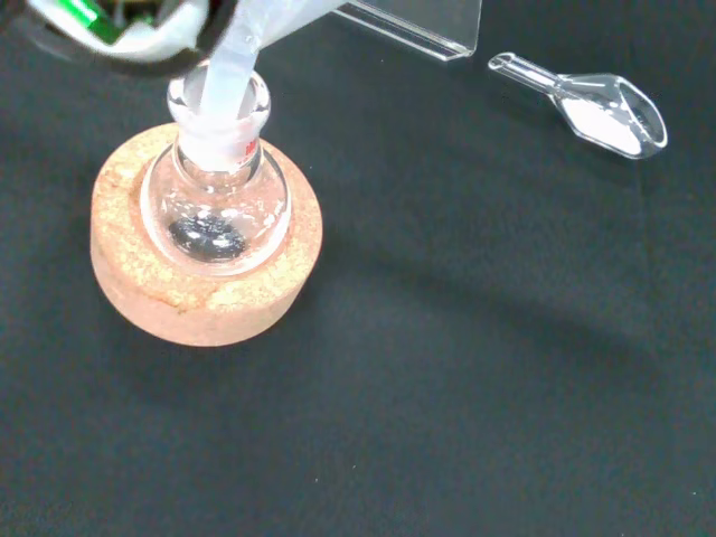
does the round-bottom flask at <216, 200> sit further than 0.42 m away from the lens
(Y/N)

N

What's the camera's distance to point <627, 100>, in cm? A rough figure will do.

That's 37 cm.

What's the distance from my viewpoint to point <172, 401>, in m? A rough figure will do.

Depth: 0.23 m.

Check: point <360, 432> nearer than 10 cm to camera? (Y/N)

N

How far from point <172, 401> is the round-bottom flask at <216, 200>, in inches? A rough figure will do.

Looks like 3 in.

